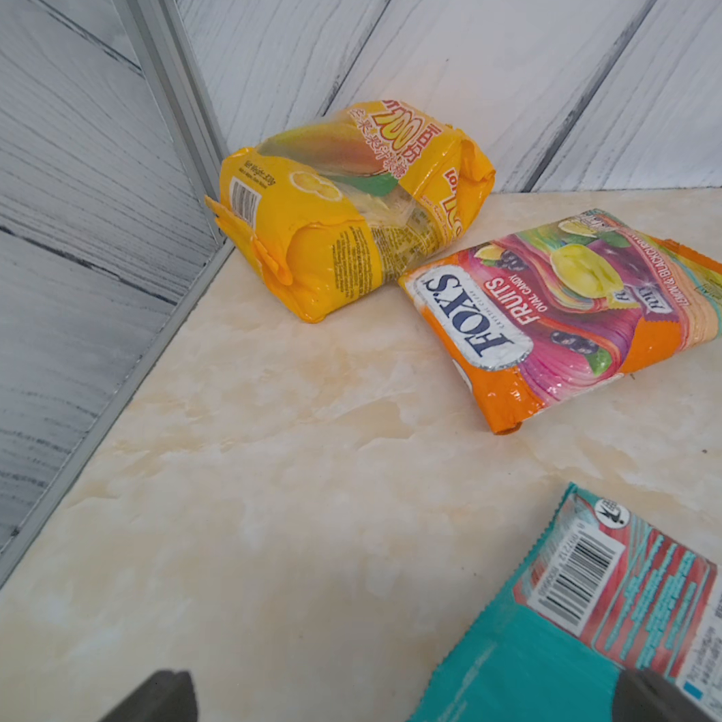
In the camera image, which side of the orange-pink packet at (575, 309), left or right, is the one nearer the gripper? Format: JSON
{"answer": "left"}
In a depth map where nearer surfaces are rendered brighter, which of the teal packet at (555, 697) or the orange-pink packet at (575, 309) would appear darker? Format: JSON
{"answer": "the orange-pink packet"}
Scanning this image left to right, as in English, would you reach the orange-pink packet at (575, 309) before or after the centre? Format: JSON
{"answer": "after"}
